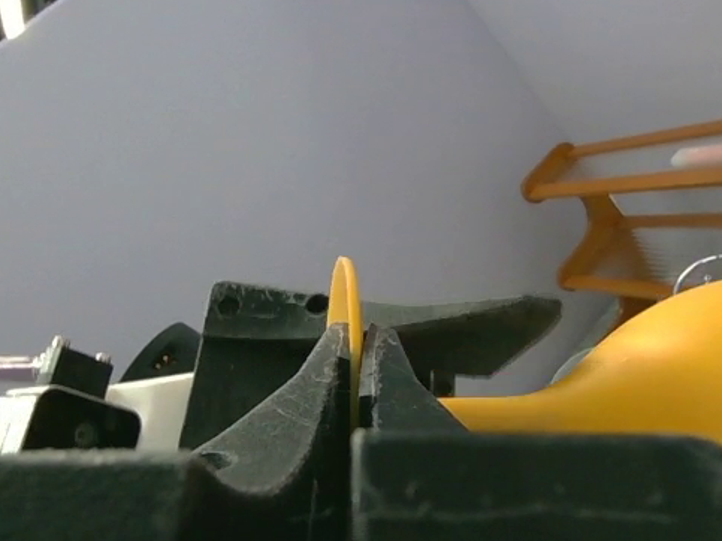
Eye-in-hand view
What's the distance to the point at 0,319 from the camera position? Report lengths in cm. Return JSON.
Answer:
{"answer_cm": 79.8}
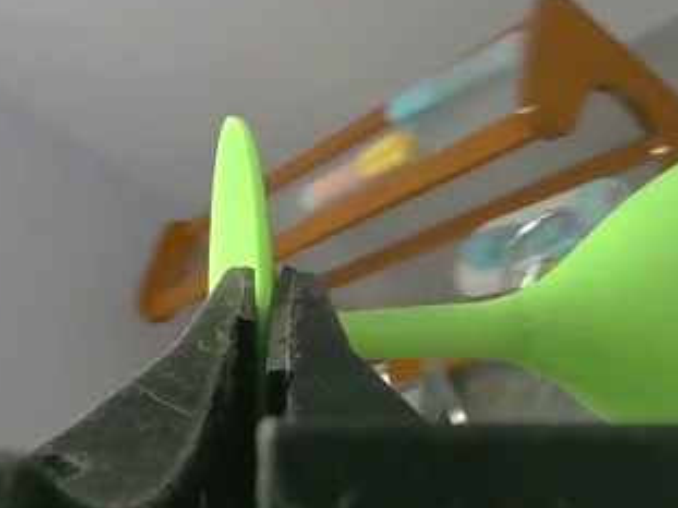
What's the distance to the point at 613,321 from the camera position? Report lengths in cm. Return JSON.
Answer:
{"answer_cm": 16.2}
